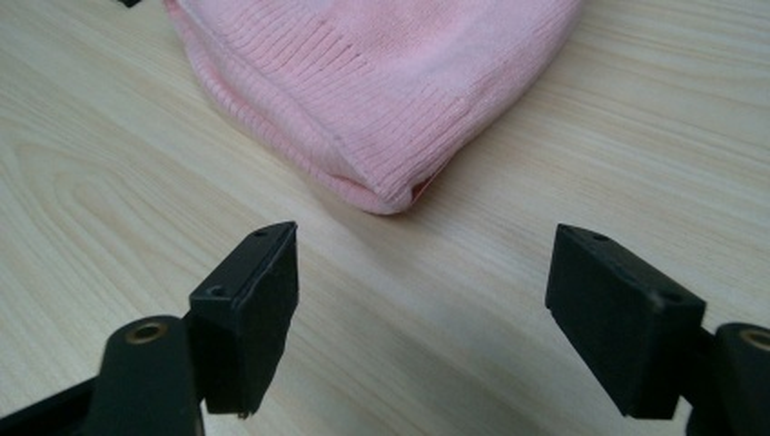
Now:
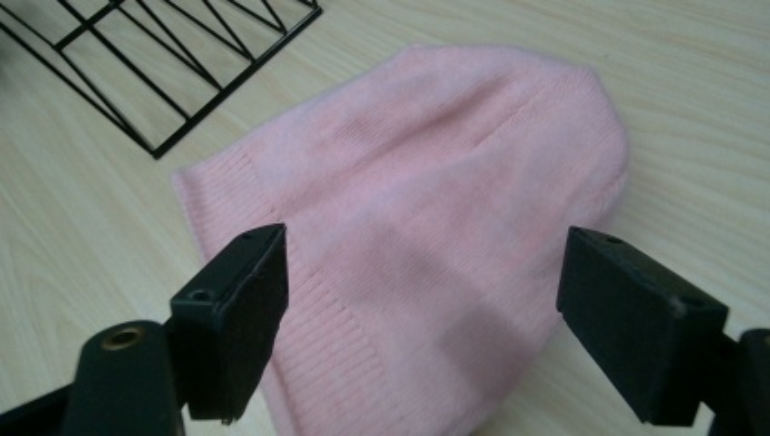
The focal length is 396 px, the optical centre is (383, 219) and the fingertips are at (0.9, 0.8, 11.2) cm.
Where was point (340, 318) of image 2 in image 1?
[354, 64]
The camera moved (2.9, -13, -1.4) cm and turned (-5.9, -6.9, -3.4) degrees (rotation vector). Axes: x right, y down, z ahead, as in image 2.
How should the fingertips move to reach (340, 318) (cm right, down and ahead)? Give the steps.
Match in image 1: (354, 64)
Lens distortion: small
Corrected for the turn = (354, 64) rotated by (5.9, 6.9, 3.4) degrees = (412, 15)
Shift in y = 15 - 318 = -303 px
Pixels from centre = 15 - 219 = -204 px
Depth = (focal length · move down - pixels from centre · move ahead) / shift = (396 · (-13) - (-204) · (-1.4)) / (-303) = (-5148 - 285.6) / (-303) = -5433.6 / (-303) = 17.9 cm
Right of the camera = (x - centre x) · depth / focal length = (340 - 383) · 17.9 / 396 = -1.9 cm
Down from the camera = (y - centre y) · depth / focal length = (318 - 219) · 17.9 / 396 = 4.5 cm
Offset = (right, down, depth) - fingertips = (-1.9, 4.5, 17.9) - (0.9, 0.8, 11.2) = (-2.8, 3.7, 6.7) cm
Would the fingertips close on that exact spot? no
